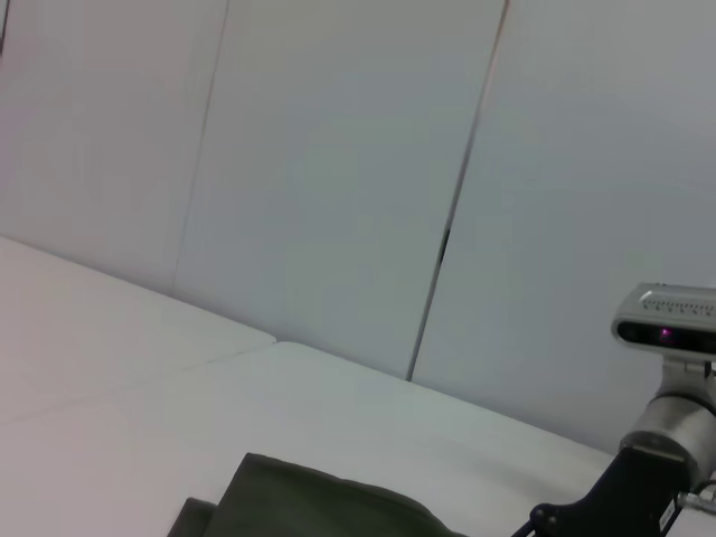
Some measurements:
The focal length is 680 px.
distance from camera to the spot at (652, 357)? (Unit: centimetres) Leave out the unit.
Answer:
71.7
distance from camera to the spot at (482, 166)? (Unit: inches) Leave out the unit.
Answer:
29.4
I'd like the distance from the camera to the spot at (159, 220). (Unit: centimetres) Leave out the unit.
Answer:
91.2
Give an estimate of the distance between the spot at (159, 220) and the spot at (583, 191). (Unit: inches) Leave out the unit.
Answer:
21.1
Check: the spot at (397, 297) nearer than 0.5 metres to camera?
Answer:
No.
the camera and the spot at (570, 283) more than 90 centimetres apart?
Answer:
No.
